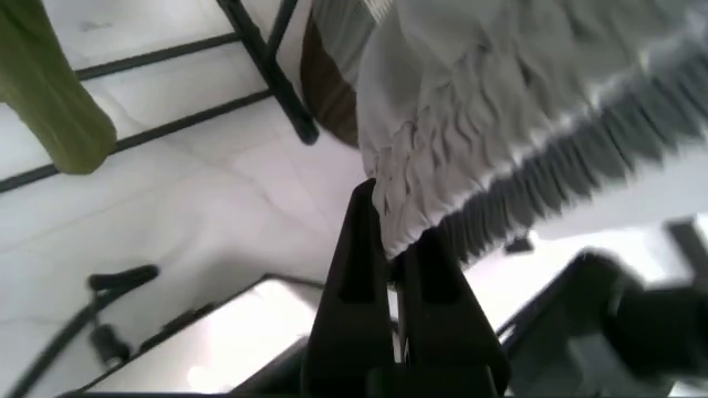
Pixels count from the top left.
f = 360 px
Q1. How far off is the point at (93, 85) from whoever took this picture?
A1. approximately 63.9 centimetres

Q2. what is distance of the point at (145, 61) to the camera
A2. approximately 68.7 centimetres

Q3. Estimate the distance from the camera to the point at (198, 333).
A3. approximately 39.8 centimetres

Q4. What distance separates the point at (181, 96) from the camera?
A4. approximately 70.3 centimetres

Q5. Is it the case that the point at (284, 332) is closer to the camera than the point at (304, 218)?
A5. yes

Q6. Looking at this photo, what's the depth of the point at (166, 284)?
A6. approximately 61.3 centimetres

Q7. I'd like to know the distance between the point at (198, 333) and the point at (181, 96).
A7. approximately 49.3 centimetres

